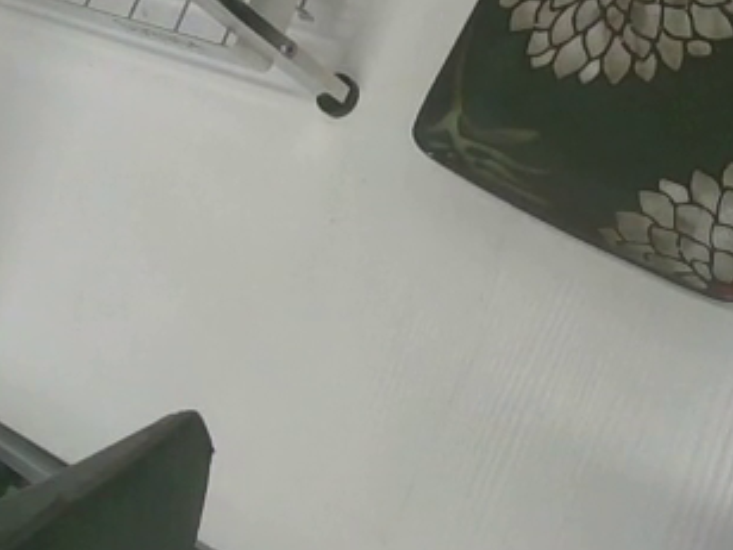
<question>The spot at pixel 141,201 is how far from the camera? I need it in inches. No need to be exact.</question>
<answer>23 in</answer>
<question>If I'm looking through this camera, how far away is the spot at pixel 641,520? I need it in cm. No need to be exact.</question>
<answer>38 cm</answer>
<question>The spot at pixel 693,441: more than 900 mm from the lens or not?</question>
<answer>no</answer>
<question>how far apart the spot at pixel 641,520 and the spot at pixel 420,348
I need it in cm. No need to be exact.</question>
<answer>14 cm</answer>
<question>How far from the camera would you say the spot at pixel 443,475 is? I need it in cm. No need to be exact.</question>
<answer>44 cm</answer>
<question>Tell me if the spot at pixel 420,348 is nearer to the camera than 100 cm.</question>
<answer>yes</answer>
